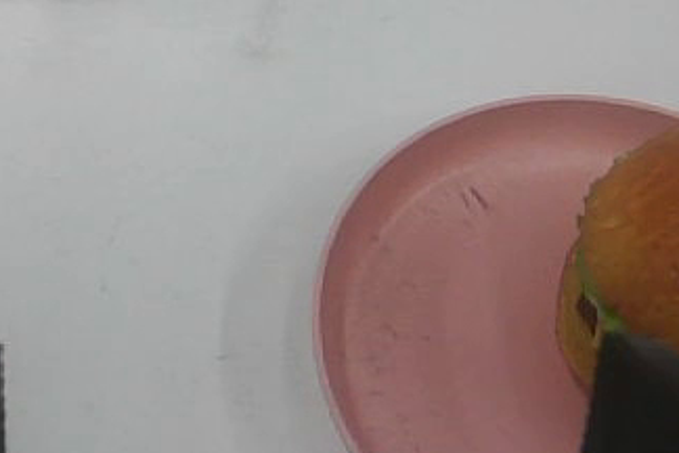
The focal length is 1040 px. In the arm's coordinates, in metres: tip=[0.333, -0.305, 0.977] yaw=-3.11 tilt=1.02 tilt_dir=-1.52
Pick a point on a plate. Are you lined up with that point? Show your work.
Plate: pixel (443, 374)
Spot straight below the gripper: below the picture
Error right in the picture ≈ 0.055 m
Error up in the picture ≈ 0.118 m
Picture right, in the arm's axes = (cos(yaw), sin(yaw)) = (cos(-3.11), sin(-3.11)) = (-1.000, -0.032)
Picture up, in the arm's axes = (-sin(yaw), cos(yaw)) = (0.032, -1.000)
Move = error right * picture right + error up * picture up = 0.055 * (-1.000, -0.032) + 0.118 * (0.032, -1.000) = (-0.051, -0.120) m
Goal = tip + move = (0.333, -0.305) + (-0.051, -0.120) = (0.282, -0.425) m
Length of the move = sqrt((-0.051)^2 + (-0.120)^2) = 0.130 m
Lined up (within 0.02 m)? 0.130 >= 0.02, so no
